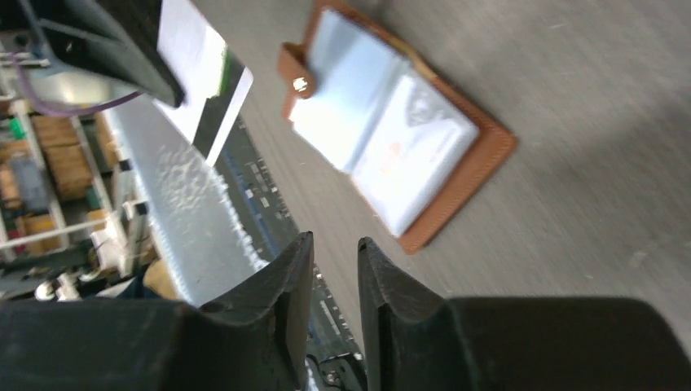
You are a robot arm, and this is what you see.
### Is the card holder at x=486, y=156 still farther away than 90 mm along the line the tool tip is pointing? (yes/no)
no

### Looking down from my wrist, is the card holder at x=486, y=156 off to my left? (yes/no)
no

